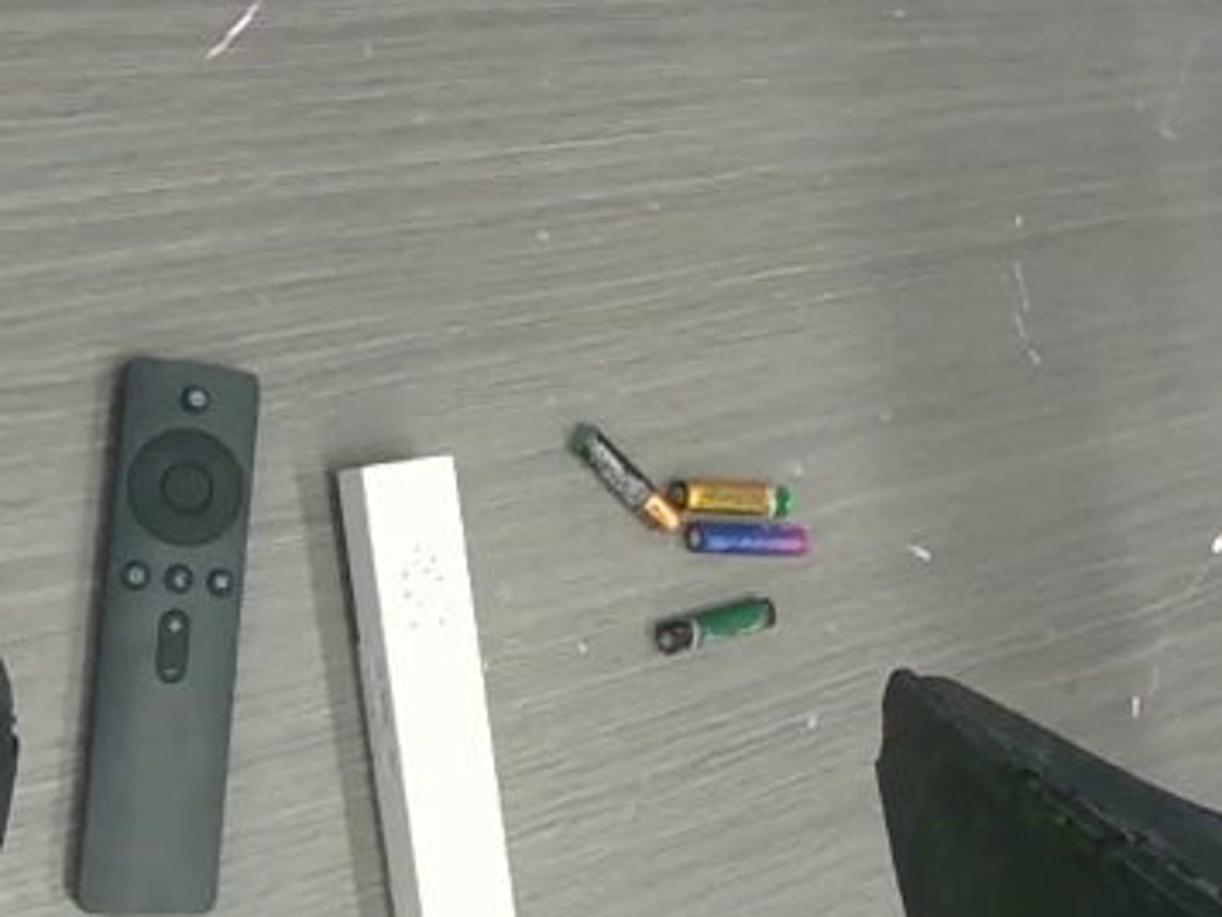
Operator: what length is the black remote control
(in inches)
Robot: 5.9
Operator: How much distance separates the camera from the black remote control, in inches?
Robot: 16.0
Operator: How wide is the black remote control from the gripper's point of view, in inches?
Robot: 1.5
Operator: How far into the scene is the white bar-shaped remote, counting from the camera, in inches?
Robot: 16.6
